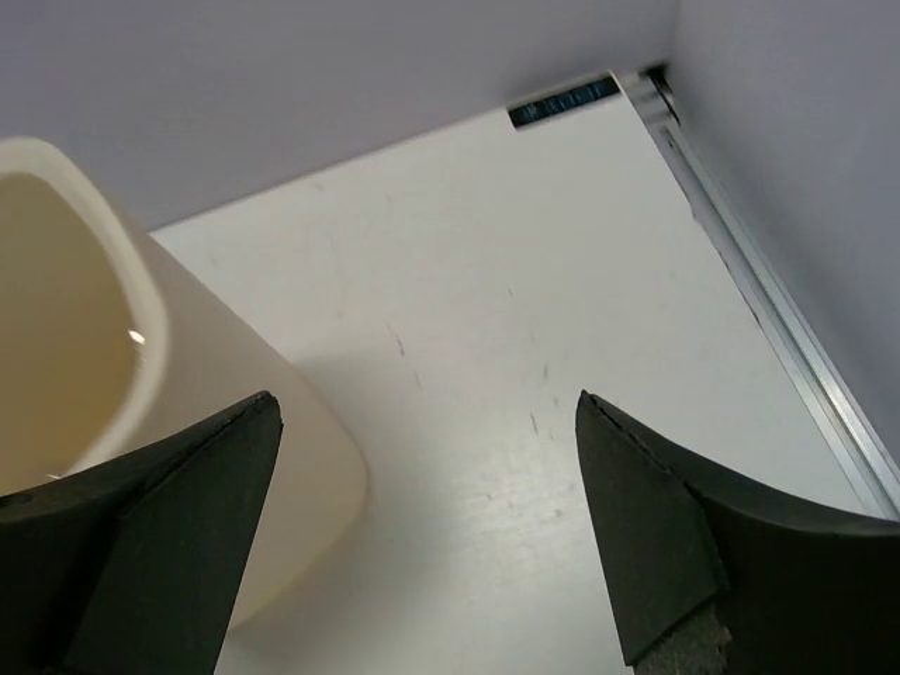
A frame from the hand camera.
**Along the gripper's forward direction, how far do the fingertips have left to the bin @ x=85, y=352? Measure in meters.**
Only counting the approach direction, the bin @ x=85, y=352 is forward of the fingertip plane by 0.146 m.

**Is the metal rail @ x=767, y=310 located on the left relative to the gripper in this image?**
no

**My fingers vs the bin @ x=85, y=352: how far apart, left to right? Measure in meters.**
To be in line with the bin @ x=85, y=352, the fingertips should slide 0.241 m to the left.

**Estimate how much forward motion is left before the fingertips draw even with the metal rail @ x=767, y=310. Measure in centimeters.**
Only counting the approach direction, the metal rail @ x=767, y=310 is forward of the fingertip plane by 21.8 cm.

